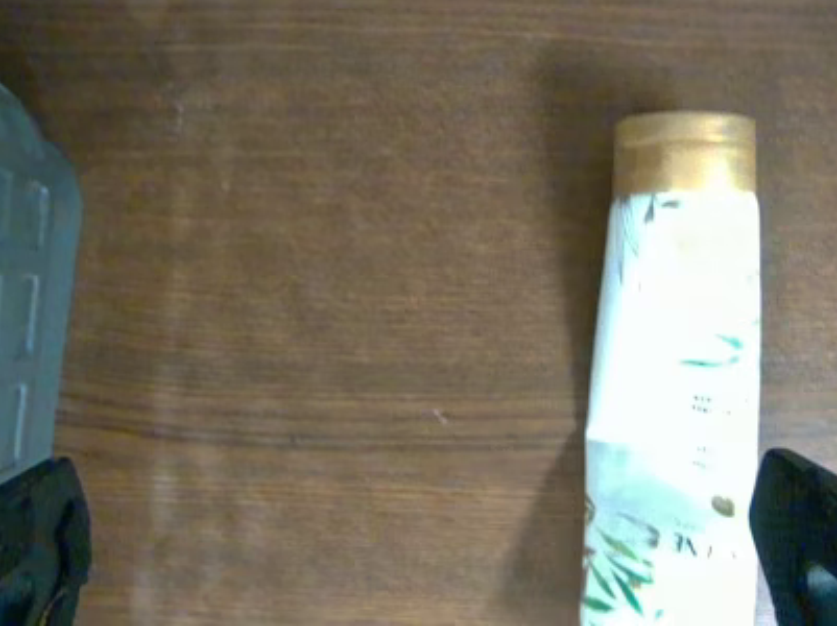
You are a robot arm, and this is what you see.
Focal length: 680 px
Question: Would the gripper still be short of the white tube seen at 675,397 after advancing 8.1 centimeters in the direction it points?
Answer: Yes.

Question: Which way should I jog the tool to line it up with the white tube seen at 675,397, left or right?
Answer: Right.

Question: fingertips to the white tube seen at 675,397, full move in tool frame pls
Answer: 8.9 centimeters to the right, 7.9 centimeters down and 12.1 centimeters forward.

